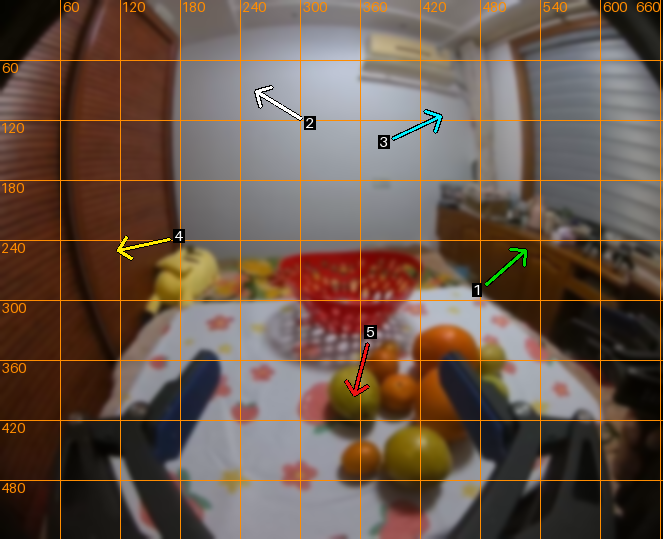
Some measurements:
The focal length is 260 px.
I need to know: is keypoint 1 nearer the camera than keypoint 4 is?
no
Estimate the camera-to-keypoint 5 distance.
24.5 cm
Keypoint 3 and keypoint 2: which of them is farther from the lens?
keypoint 3
